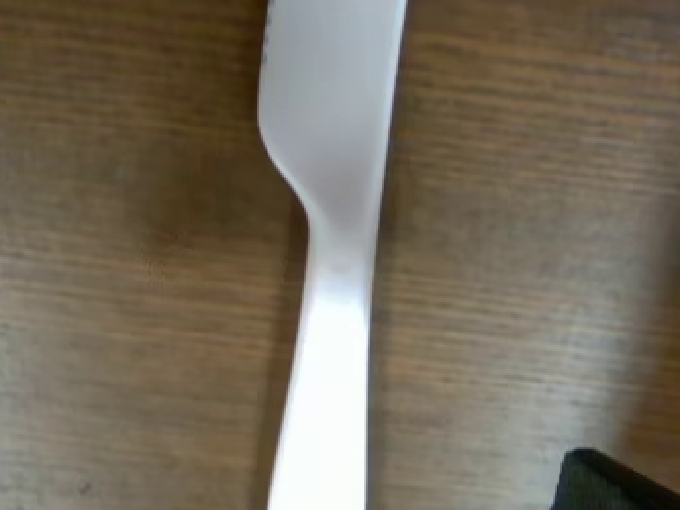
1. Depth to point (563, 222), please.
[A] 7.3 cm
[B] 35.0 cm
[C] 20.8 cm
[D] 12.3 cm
D
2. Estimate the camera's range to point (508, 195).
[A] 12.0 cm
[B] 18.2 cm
A
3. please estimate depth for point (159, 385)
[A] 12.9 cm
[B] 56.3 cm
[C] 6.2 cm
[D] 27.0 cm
A
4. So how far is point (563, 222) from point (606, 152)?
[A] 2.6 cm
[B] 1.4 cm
B
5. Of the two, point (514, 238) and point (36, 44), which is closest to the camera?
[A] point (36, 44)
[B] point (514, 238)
A
